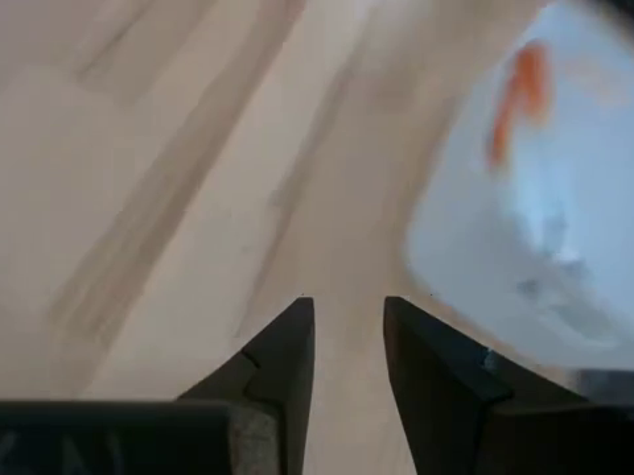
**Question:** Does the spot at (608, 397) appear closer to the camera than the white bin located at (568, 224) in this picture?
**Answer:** Yes

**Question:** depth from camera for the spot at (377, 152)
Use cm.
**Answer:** I'd estimate 26.2 cm.

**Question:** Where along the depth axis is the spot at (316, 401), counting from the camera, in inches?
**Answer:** Its depth is about 7.5 in.

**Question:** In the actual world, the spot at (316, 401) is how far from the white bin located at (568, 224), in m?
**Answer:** I'd say 0.230 m.

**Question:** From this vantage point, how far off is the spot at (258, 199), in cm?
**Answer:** Close to 21.4 cm.

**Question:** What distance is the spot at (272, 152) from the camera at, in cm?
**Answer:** The spot at (272, 152) sits about 22.8 cm away.

